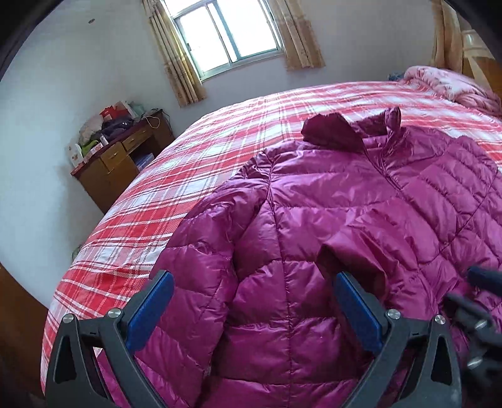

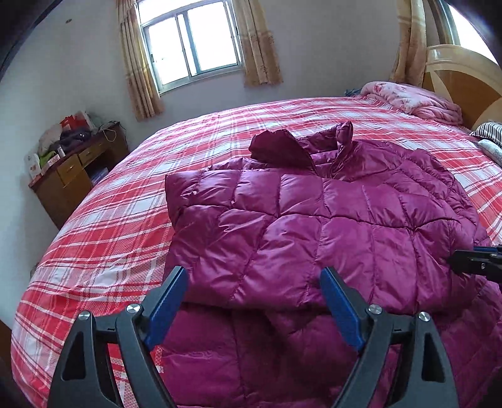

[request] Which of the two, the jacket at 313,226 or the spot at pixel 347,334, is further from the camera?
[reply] The jacket at 313,226.
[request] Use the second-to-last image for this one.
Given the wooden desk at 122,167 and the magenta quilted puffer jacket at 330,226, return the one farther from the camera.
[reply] The wooden desk.
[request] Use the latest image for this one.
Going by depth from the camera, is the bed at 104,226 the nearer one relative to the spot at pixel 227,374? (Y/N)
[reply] N.
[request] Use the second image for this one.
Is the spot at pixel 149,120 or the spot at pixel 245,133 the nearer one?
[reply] The spot at pixel 245,133.
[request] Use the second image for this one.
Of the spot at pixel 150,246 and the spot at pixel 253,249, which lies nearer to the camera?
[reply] The spot at pixel 253,249.
